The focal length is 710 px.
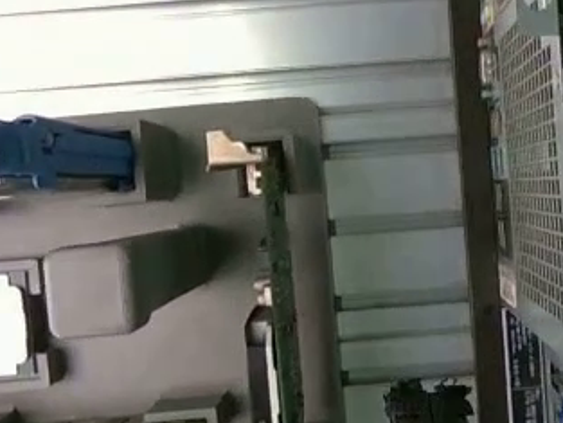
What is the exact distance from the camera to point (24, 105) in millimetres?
393

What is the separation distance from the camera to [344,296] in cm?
37.4

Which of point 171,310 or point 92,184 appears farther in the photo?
point 171,310

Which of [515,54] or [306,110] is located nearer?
[515,54]

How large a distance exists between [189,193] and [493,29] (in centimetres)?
17.3

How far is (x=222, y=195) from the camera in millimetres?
375

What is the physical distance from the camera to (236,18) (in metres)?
0.38

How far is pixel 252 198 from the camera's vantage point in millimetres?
373

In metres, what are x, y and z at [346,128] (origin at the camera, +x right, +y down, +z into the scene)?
(0.034, -0.043, 0.369)

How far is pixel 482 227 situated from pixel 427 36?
4.06 inches

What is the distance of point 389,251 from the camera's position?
0.37 metres

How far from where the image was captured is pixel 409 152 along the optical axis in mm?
365

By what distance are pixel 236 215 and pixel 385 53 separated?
11.4cm

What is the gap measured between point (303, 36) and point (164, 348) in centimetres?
17.7

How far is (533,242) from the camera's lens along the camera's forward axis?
10.49 inches

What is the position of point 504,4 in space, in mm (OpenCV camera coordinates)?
(93, -87, 287)
